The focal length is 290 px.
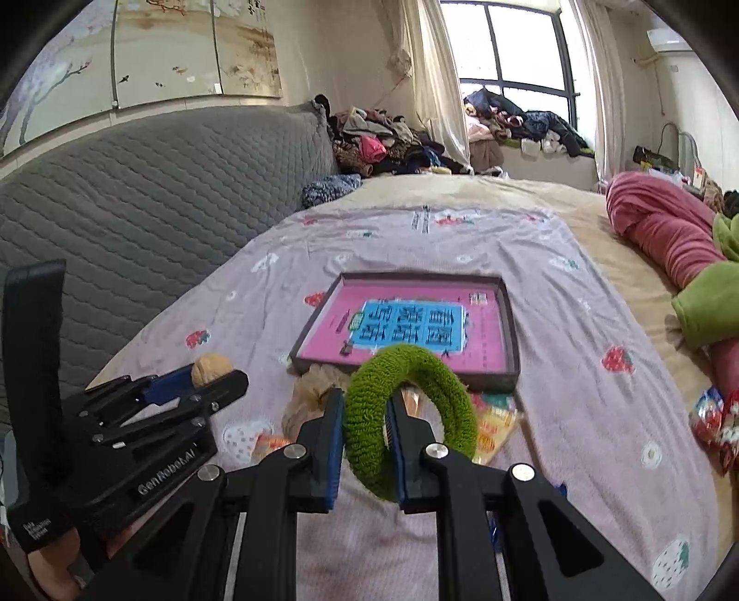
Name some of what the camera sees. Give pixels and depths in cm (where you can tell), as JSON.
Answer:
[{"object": "green fuzzy ring", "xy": [414, 407]}, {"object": "beige scrunchie", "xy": [314, 398], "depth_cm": 31.0}]

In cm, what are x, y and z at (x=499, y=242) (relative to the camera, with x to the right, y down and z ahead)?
(31.3, -19.3, 60.2)

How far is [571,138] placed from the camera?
5.734ft

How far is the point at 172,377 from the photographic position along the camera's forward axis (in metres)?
0.159

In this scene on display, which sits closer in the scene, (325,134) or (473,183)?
(473,183)

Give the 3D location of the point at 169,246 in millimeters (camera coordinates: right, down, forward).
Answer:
(-558, -217, 639)

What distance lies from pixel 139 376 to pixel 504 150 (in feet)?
9.769

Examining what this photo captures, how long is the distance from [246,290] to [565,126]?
10.234ft

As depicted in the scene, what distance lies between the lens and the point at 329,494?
0.210 feet

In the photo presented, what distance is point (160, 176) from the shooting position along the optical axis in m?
0.575

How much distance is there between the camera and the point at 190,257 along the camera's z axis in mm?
711

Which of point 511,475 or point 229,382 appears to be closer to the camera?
point 511,475

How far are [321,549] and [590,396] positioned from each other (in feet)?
1.132

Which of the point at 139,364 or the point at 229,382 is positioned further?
the point at 139,364

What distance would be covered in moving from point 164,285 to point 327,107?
1.811 meters

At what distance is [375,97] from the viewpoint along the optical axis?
2.006m

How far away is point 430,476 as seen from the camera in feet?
0.227

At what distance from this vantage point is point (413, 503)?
62mm
